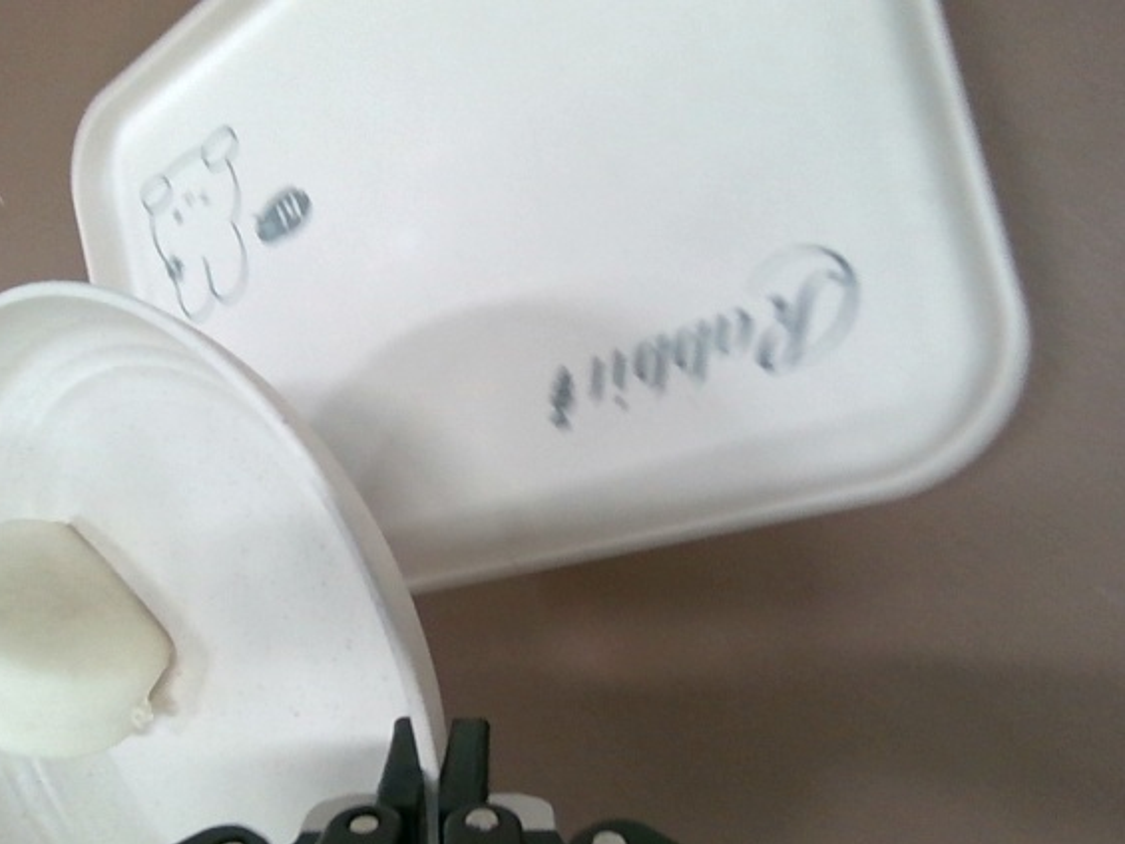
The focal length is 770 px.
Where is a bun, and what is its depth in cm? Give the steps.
Pixel: (46, 632)
Edges: (46, 522), (62, 756)
Size in pixels = sqrt((62 - 46)^2 + (756 - 522)^2) = 235 px
Actual size ≈ 6.3 cm
Distance = focal length * actual size / size in pixels = 770 * 6.3 / 235 = 20.6 cm
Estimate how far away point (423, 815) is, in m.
0.133
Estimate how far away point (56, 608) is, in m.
0.201
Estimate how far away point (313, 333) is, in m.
0.270
